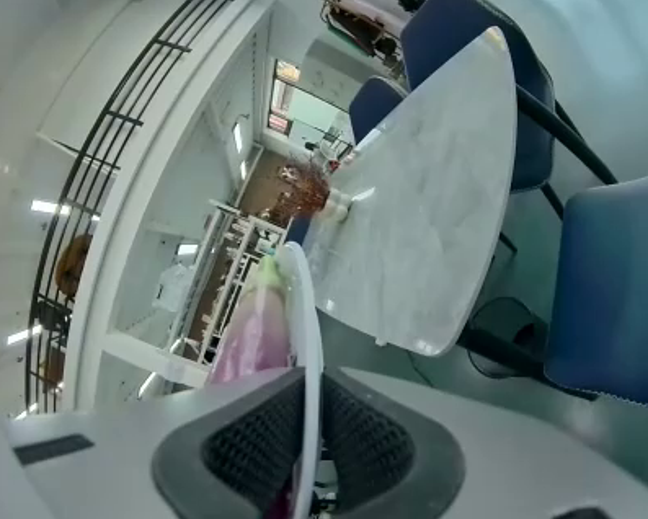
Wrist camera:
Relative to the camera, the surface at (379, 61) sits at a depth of three hundred thirty centimetres.
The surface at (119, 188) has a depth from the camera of two hundred thirty-two centimetres.
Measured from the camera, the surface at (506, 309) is sixty-five centimetres away.
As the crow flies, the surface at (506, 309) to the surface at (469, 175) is fifty-six centimetres.
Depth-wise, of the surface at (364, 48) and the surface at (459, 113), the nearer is the surface at (459, 113).
